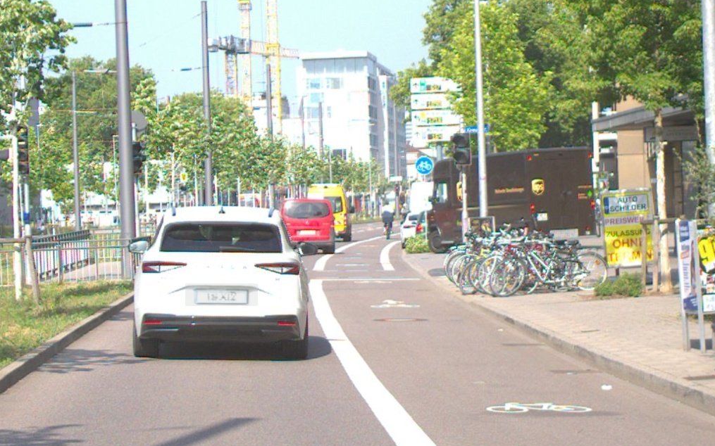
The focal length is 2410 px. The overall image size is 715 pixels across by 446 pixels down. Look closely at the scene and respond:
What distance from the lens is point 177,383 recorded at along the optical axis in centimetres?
2164

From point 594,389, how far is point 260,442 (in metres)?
6.07

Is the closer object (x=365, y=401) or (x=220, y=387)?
(x=365, y=401)

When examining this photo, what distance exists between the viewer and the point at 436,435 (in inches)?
662

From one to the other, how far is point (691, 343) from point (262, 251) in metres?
4.68

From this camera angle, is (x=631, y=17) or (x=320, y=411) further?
(x=631, y=17)

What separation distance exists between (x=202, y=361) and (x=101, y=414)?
6678mm

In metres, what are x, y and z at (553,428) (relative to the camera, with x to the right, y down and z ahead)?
(1.41, 1.47, 17.48)

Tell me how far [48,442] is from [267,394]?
4.70m

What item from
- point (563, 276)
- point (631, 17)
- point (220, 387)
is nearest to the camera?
point (220, 387)

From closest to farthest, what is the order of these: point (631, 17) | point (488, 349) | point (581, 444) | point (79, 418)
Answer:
point (581, 444)
point (79, 418)
point (488, 349)
point (631, 17)

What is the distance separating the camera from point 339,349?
27.1 meters

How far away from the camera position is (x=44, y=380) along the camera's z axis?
21608 millimetres

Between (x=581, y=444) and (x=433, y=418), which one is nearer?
(x=581, y=444)

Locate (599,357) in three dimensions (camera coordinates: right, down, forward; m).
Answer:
(2.52, 1.40, 25.36)

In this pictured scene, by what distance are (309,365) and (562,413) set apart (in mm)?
5992

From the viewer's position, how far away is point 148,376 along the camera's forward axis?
22749 millimetres

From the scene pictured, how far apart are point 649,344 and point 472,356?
1911mm

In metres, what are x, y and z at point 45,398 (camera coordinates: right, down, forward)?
(-2.55, 1.43, 19.65)

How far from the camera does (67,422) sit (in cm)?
1759

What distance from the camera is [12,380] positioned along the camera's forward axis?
20.1m

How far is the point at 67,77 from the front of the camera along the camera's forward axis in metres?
39.1

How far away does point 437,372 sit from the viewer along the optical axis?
78.3 ft
